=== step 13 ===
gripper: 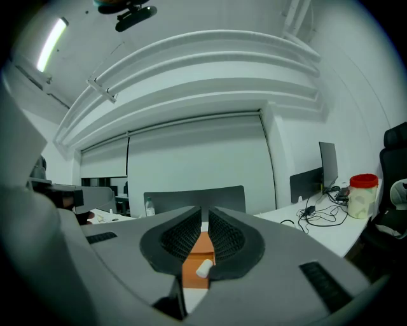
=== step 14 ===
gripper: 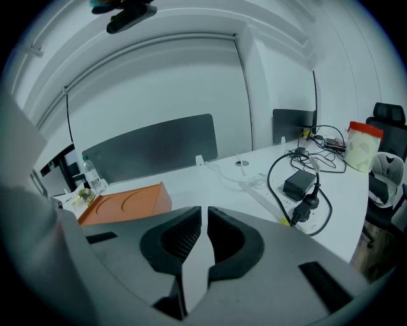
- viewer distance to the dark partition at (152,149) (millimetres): 448
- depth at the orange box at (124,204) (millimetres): 194
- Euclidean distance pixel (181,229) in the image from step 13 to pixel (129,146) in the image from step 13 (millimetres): 1545
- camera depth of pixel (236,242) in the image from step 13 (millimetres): 55
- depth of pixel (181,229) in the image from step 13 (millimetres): 69
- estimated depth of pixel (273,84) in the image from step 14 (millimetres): 504
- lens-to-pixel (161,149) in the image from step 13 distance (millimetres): 1093
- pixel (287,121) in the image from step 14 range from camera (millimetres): 551
